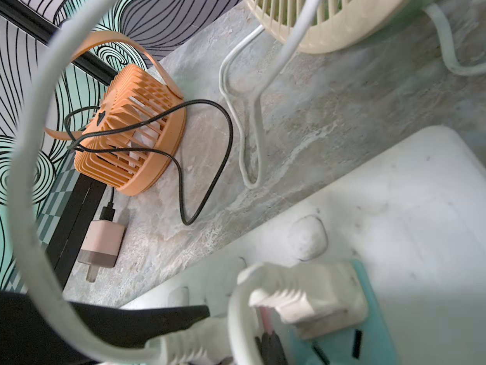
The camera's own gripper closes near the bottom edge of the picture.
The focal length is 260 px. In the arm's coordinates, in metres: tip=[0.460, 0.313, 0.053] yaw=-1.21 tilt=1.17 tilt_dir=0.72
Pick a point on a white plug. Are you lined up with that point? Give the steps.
White plug: pixel (328, 307)
Going straight down, the gripper lands at: (314, 355)
Gap right in the picture ≈ 0.029 m
Gap up in the picture ≈ 0.009 m
Picture right, in the arm's axes = (cos(yaw), sin(yaw)) = (cos(-1.21), sin(-1.21)) = (0.353, -0.936)
Picture up, in the arm's axes = (-sin(yaw), cos(yaw)) = (0.936, 0.353)
Move = gap right × picture right + gap up × picture up = 0.029 × (0.353, -0.936) + 0.009 × (0.936, 0.353) = (0.019, -0.024) m
Goal = tip + move = (0.460, 0.313) + (0.019, -0.024) = (0.479, 0.289) m
Distance to move = √(0.019² + (-0.024)²) = 0.031 m
Lined up (within 0.02 m)? 0.031 ≥ 0.02, so no
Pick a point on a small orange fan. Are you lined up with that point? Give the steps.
Small orange fan: pixel (137, 97)
Going straight down, the gripper lands at: (314, 355)
Gap right in the picture ≈ -0.136 m
Gap up in the picture ≈ 0.216 m
Picture right, in the arm's axes = (cos(yaw), sin(yaw)) = (cos(-1.21), sin(-1.21)) = (0.353, -0.936)
Picture up, in the arm's axes = (-sin(yaw), cos(yaw)) = (0.936, 0.353)
Move = gap right × picture right + gap up × picture up = -0.136 × (0.353, -0.936) + 0.216 × (0.936, 0.353) = (0.154, 0.204) m
Goal = tip + move = (0.460, 0.313) + (0.154, 0.204) = (0.614, 0.517) m
Distance to move = √(0.154² + 0.204²) = 0.256 m
Lined up (within 0.02 m)? 0.256 ≥ 0.02, so no
